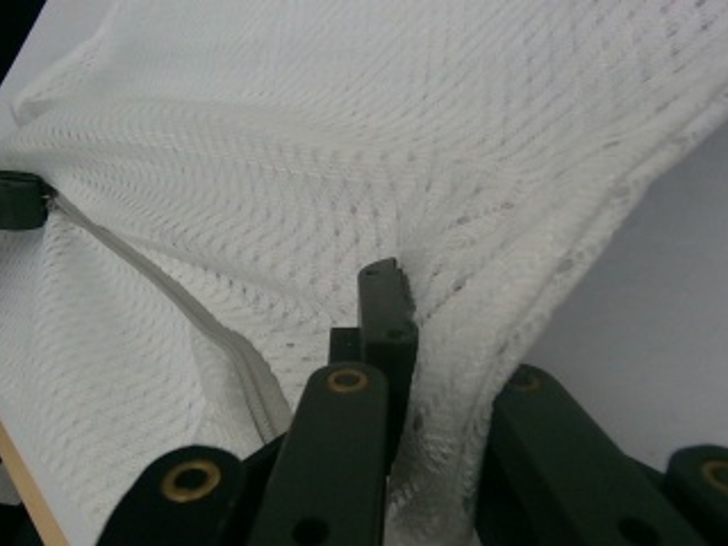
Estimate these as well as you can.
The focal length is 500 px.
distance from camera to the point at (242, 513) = 0.06 meters.
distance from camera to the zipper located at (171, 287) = 0.19 meters.
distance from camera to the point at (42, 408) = 0.20 meters.
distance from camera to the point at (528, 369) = 0.08 meters.
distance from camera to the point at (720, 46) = 0.09 meters.
